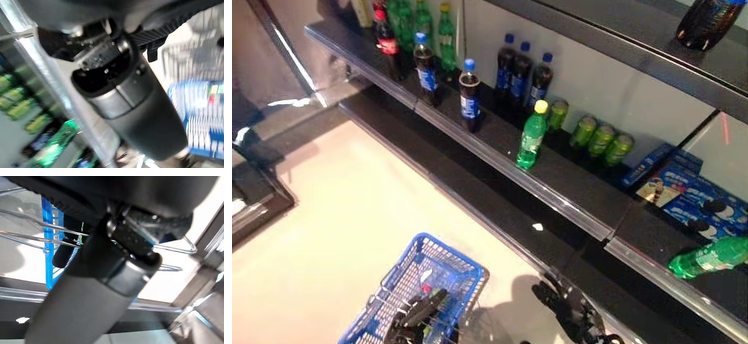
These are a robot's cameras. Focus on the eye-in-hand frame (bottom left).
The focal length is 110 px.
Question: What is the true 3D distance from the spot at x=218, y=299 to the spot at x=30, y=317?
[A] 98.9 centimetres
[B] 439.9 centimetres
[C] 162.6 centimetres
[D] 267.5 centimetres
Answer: [C] 162.6 centimetres

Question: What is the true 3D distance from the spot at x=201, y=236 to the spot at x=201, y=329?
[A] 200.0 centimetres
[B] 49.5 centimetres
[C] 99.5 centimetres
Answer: [C] 99.5 centimetres

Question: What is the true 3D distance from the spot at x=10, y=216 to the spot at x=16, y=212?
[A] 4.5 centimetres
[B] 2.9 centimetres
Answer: [B] 2.9 centimetres

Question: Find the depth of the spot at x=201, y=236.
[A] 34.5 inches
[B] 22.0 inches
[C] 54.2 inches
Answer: [A] 34.5 inches

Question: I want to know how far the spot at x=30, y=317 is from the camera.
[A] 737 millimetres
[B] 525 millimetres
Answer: [B] 525 millimetres

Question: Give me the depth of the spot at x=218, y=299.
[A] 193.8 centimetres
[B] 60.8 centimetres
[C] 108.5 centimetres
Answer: [C] 108.5 centimetres

